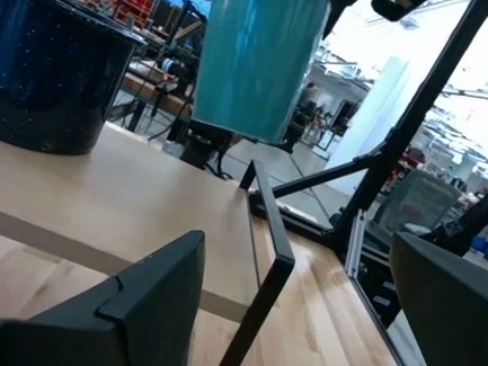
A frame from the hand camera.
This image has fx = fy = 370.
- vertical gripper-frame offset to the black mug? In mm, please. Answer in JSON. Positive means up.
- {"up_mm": 40}
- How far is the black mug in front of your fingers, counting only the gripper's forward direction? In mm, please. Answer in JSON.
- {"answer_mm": 123}
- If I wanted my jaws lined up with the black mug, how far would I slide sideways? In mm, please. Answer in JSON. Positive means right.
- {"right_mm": -148}
